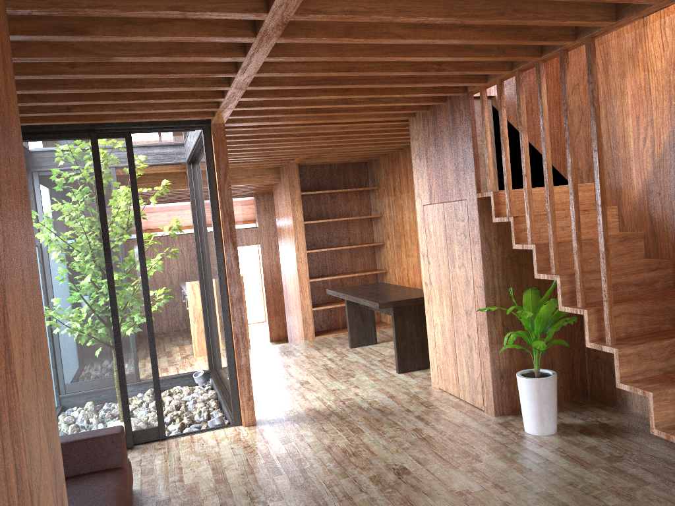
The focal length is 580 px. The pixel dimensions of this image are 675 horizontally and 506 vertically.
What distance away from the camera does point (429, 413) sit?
437 cm

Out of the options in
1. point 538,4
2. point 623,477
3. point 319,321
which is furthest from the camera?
point 319,321

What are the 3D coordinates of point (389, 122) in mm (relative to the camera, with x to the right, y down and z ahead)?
(368, -1147, 5021)

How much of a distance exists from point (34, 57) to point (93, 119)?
1.40 meters

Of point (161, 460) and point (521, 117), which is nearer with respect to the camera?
point (521, 117)

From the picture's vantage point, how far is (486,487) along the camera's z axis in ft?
10.2

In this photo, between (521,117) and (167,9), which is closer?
(167,9)

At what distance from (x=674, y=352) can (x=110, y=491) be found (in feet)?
9.63

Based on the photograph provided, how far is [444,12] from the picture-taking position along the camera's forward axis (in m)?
2.46

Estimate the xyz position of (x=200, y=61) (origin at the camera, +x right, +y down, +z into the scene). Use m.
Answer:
(-0.74, -0.99, 2.96)

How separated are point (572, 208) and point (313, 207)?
201 inches

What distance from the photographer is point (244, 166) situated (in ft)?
23.8

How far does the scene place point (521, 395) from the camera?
380cm

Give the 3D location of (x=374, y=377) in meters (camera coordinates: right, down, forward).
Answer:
(0.25, 1.14, 5.50)

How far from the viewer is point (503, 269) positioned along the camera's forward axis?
13.6ft

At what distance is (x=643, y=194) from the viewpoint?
3738 millimetres

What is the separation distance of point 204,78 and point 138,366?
2195mm

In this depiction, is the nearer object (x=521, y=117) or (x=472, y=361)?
(x=521, y=117)

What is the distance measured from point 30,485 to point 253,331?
10.5 m

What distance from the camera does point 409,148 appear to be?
6.91 meters

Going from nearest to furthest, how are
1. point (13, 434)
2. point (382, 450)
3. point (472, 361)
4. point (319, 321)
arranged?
point (13, 434) → point (382, 450) → point (472, 361) → point (319, 321)

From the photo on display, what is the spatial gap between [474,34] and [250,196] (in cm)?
738

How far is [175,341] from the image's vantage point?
27.7 ft
